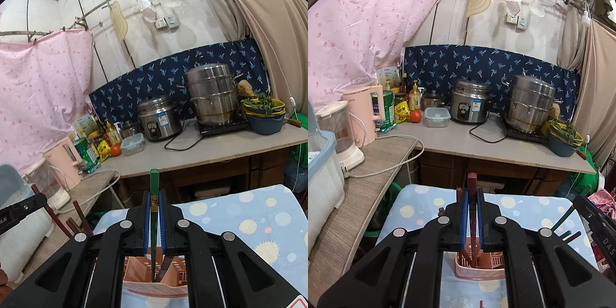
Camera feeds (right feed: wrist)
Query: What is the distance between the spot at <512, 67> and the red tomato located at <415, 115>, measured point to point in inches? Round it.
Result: About 30 in
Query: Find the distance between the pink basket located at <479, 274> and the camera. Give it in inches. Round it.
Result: About 8 in
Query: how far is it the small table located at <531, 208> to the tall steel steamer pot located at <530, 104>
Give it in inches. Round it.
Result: About 21 in
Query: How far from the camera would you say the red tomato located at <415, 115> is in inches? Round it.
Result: About 32 in
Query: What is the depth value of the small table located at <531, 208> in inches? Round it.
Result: About 17 in
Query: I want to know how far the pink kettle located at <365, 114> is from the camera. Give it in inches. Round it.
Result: About 19 in
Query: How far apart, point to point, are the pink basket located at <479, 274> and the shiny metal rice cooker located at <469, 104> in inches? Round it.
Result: About 31 in
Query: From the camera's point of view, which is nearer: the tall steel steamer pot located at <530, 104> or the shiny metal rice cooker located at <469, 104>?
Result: The tall steel steamer pot
